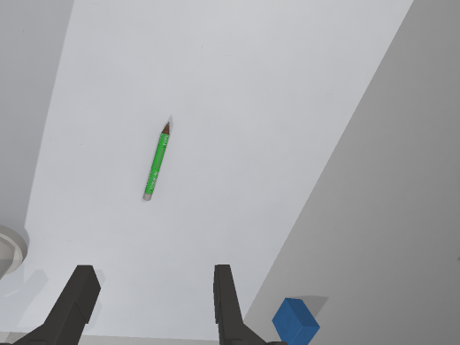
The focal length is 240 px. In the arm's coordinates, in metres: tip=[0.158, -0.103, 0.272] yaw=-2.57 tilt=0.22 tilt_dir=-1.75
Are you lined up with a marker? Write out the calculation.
Marker: at (157, 163)
Where the gripper would land: (156, 152)
Error right in the picture ≈ 0.000 m
Error up in the picture ≈ -0.017 m
Picture right, in the arm's axes = (cos(yaw), sin(yaw)) = (cos(-2.57), sin(-2.57)) = (-0.841, -0.541)
Picture up, in the arm's axes = (-sin(yaw), cos(yaw)) = (0.541, -0.841)
Move = error right · picture right + error up · picture up = 0.000 · (-0.841, -0.541) + (-0.017) · (0.541, -0.841) = (-0.009, 0.014) m
Target = tip + move = (0.158, -0.103) + (-0.009, 0.014) = (0.149, -0.089) m
Length of the move = √((-0.009)² + 0.014²) = 0.017 m
Lined up (within 0.02 m)? 0.017 < 0.02, so yes
